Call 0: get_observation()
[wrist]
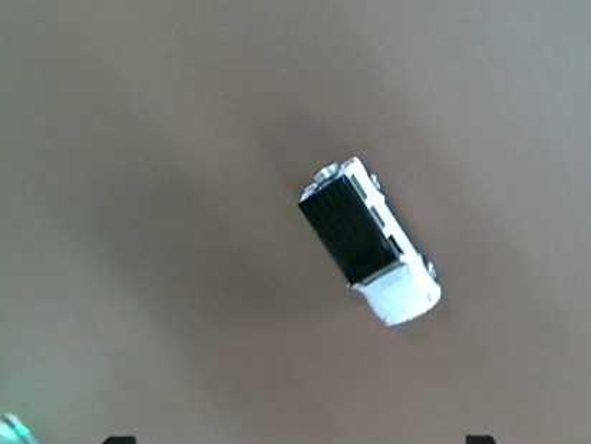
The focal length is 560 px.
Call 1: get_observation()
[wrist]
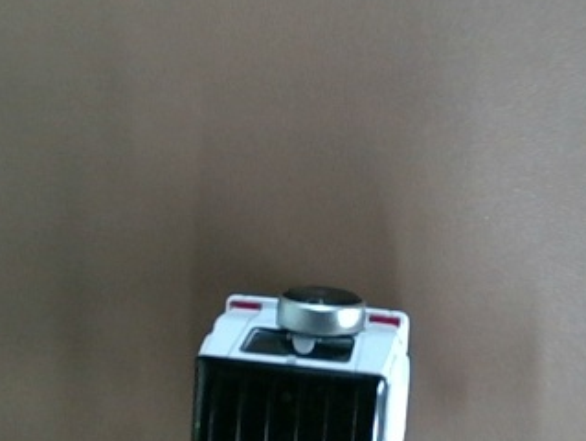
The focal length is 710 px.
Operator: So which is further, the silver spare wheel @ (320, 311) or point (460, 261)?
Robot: point (460, 261)
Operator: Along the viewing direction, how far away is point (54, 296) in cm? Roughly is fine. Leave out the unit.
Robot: 22
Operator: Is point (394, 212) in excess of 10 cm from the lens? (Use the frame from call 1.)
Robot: Yes.
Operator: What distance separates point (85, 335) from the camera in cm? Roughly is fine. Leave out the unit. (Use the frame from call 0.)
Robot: 53
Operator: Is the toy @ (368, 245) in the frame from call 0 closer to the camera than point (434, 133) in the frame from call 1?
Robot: No.
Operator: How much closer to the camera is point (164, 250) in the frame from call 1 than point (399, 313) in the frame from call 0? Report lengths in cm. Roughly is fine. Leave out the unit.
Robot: 20
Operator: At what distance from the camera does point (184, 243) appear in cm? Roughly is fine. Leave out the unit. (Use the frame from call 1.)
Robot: 21
